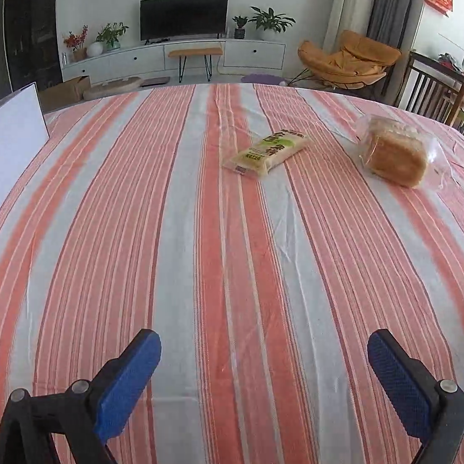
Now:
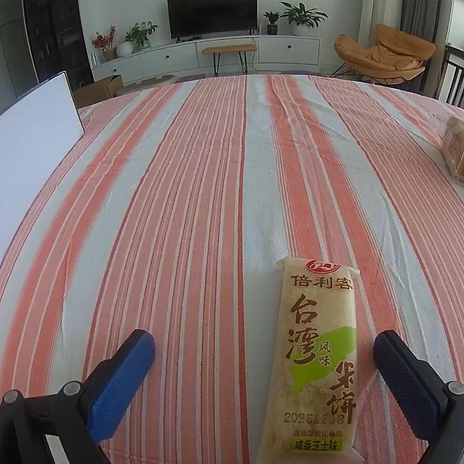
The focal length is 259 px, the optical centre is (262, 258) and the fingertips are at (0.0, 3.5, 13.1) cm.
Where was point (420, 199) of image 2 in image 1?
[325, 191]
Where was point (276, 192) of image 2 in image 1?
[193, 190]
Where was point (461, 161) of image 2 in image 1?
[371, 156]
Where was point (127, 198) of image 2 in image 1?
[79, 198]
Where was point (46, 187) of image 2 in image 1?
[15, 188]
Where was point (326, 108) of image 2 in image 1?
[258, 115]
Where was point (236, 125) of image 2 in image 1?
[174, 132]
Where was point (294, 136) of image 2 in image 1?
[220, 142]
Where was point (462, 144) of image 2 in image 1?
[375, 141]
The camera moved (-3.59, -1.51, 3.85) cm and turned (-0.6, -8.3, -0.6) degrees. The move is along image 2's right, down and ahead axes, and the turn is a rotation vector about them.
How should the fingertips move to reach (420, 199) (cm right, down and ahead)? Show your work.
In image 1: (325, 191)
Lens distortion: too large to triangulate
Depth ≈ 17.2 cm
Right of the camera ≈ 12.4 cm
Down from the camera ≈ -4.6 cm
From the fingertips = (right, down, depth) - fingertips = (12.4, -4.6, 17.2) - (0.0, 3.5, 13.1) = (12.4, -8.1, 4.1) cm
Would the fingertips close on that exact spot? no
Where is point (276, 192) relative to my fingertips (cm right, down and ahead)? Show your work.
In image 1: (193, 190)
Lens distortion: too large to triangulate
Depth ≈ 17.1 cm
Right of the camera = (x - centre x) × depth / focal length = (276 - 262) × 17.1 / 259 = 0.9 cm
Down from the camera = (y - centre y) × depth / focal length = (192 - 258) × 17.1 / 259 = -4.4 cm
From the fingertips = (right, down, depth) - fingertips = (0.9, -4.4, 17.1) - (0.0, 3.5, 13.1) = (0.9, -7.9, 4.0) cm
Would the fingertips close on that exact spot? no
